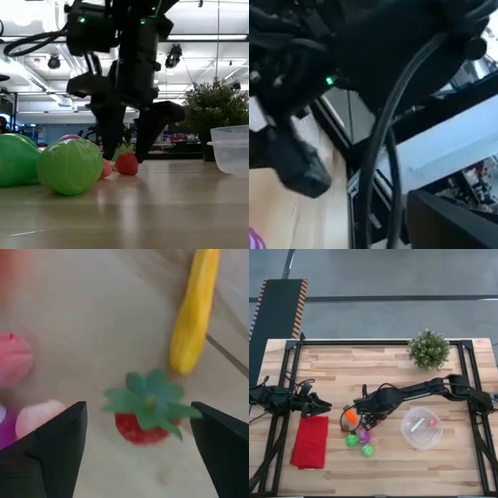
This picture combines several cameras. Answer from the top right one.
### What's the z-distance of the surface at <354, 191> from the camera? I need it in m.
0.746 m

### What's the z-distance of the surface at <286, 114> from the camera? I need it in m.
0.263 m

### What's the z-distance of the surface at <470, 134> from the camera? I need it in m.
3.847 m

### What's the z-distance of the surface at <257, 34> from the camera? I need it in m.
0.222 m

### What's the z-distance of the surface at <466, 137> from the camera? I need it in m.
3.854 m

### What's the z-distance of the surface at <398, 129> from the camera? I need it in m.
0.806 m

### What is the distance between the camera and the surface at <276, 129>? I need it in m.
0.243 m

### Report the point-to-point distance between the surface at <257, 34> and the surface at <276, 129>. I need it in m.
0.063 m

